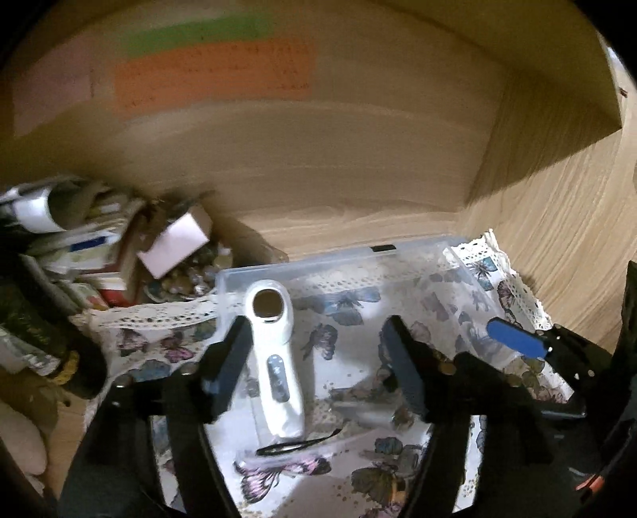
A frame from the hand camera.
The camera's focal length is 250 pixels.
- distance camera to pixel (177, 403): 62mm
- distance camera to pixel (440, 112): 260mm
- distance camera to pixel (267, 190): 278mm
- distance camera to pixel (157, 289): 209mm
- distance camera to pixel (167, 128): 187mm
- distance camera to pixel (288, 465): 146mm
